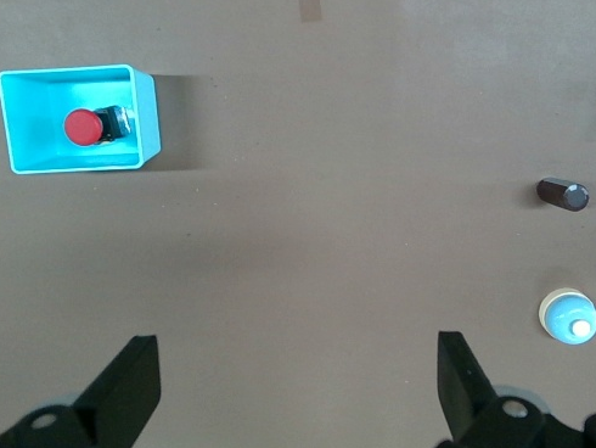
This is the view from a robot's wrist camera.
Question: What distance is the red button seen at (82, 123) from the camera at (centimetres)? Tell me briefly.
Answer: The red button seen at (82, 123) has a depth from the camera of 48.2 cm.

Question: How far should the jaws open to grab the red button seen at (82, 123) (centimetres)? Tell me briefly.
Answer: The red button seen at (82, 123) is roughly 3.9 cm across.

